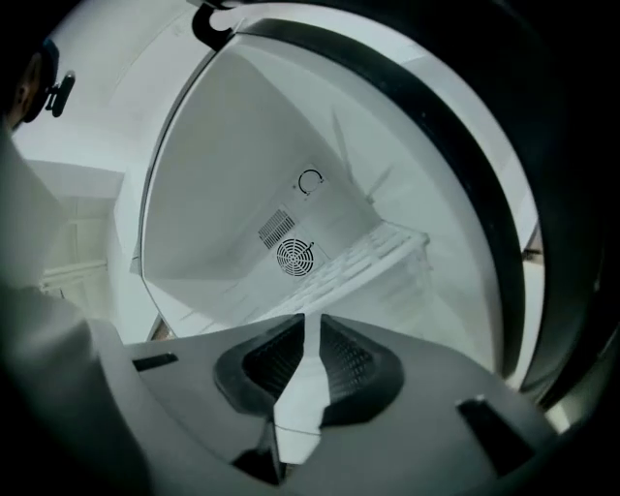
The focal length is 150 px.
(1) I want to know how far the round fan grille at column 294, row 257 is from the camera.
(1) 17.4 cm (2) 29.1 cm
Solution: 2
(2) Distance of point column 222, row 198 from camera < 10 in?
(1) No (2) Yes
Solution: 2
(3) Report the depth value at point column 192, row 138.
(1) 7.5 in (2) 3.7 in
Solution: 2
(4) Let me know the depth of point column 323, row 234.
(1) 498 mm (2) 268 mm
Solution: 2
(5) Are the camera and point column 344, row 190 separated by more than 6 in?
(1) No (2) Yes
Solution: 2
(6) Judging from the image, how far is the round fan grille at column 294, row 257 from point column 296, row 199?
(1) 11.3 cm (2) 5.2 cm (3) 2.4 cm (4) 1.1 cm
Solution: 1
